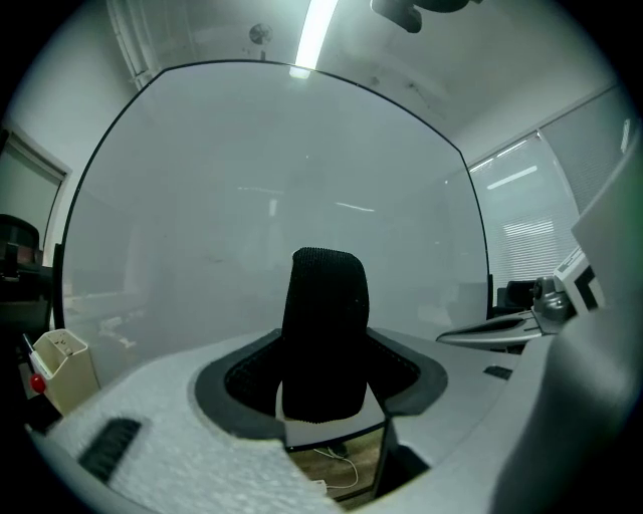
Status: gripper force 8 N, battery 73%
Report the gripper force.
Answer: 8 N
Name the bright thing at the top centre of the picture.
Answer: A ceiling light
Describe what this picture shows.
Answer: A fisheye view of an indoor room with a large pale glossy panel, a black mesh object standing in front of it, a bright ceiling light and window blinds on the right.
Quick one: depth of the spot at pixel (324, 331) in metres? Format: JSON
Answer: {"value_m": 0.097}
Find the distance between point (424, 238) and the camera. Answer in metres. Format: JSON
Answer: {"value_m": 0.275}
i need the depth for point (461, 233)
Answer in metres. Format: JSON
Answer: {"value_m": 0.337}
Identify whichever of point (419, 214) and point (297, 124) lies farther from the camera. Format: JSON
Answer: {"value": "point (419, 214)"}
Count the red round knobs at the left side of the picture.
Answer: There is one red knob.
